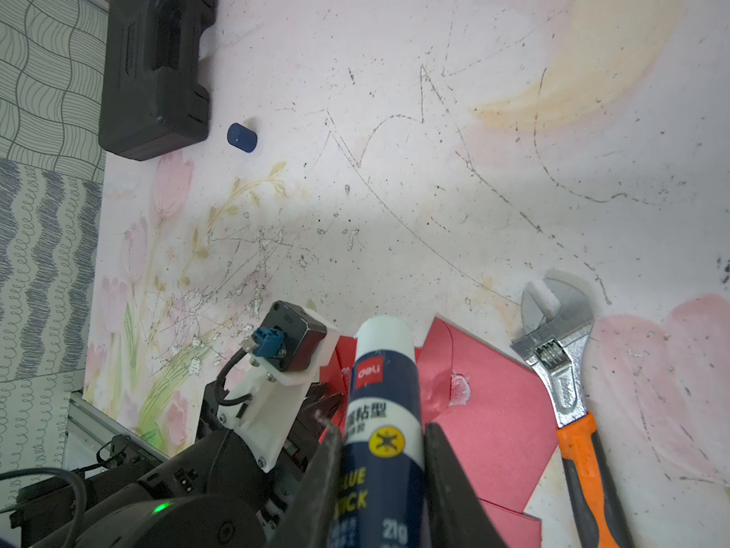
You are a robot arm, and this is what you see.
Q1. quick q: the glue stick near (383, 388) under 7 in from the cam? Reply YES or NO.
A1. YES

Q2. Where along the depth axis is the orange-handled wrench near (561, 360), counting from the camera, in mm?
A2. The orange-handled wrench near (561, 360) has a depth from the camera of 197 mm.

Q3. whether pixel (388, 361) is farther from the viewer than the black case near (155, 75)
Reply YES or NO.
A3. NO

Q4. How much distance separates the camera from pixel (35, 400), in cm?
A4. Measured from the camera, pixel (35, 400) is 59.4 cm away.

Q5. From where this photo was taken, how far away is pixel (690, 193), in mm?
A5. From where the picture was taken, pixel (690, 193) is about 175 mm away.

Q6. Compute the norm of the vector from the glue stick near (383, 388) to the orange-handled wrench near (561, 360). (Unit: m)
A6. Between the glue stick near (383, 388) and the orange-handled wrench near (561, 360), the distance is 0.163 m.

